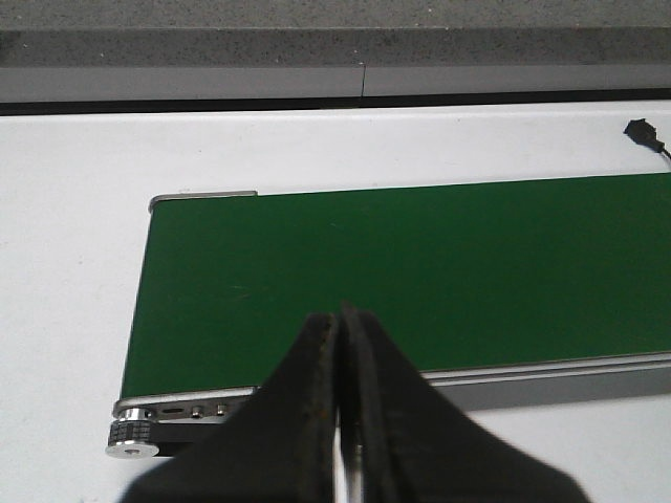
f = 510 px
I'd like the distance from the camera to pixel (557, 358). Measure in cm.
The depth is 31.3 cm.
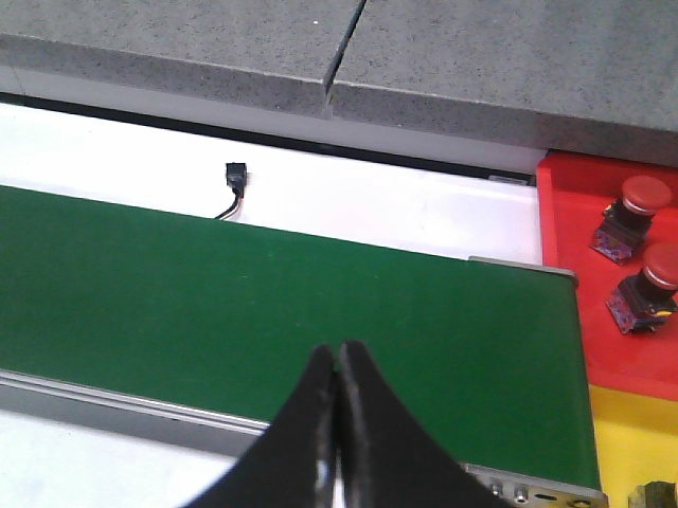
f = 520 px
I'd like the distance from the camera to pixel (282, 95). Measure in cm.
The depth is 50.8 cm.
